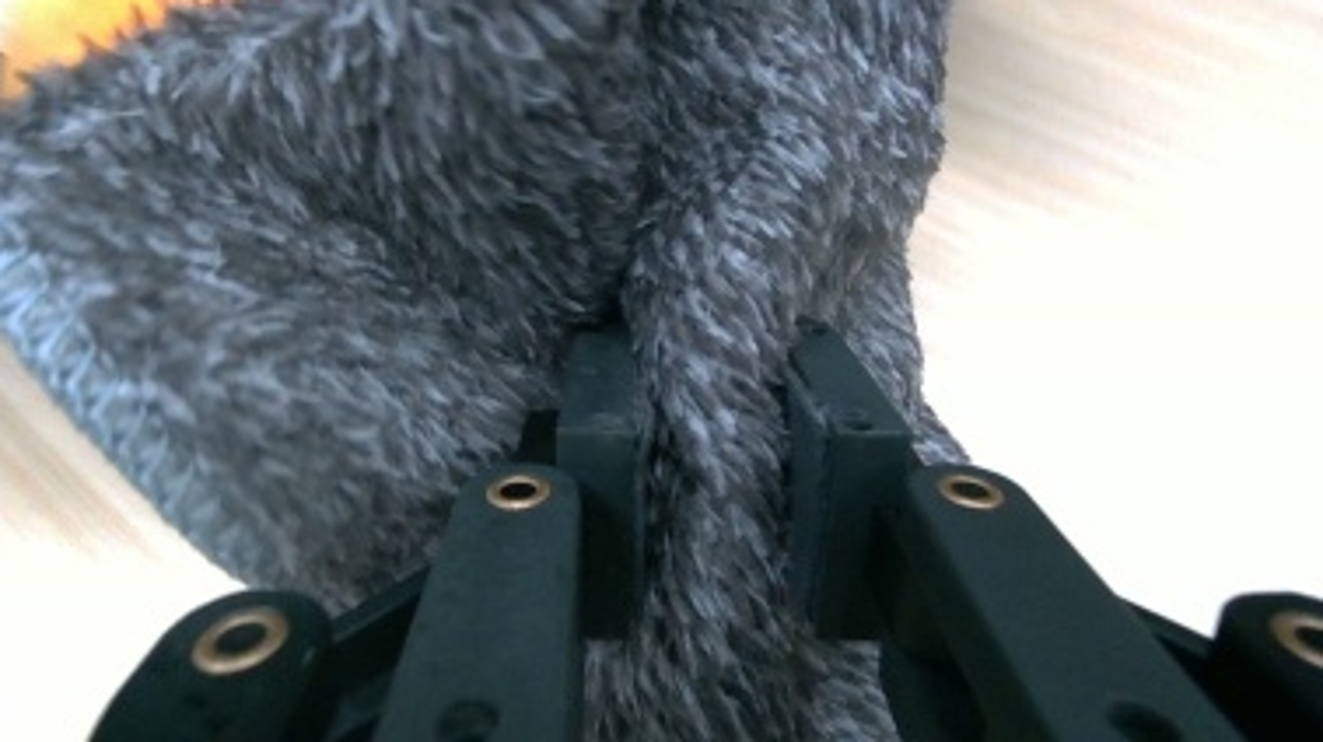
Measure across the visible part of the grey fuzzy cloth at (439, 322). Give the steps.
True span ≈ 11.3 cm
Edge pixels: (1, 322), (915, 322)
Span in the image = 915 - 1 = 914 px
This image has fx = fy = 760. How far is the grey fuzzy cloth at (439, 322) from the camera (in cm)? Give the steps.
Distance = focal length · true span / span in the image = 760 · 11.3 / 914 = 9.4 cm
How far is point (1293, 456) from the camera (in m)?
0.188
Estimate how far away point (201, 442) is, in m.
0.079
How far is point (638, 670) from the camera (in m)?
0.081
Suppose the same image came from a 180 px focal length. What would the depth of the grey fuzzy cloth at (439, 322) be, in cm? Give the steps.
Distance = focal length · true span / span in the image = 180 · 11.3 / 914 = 2.2 cm
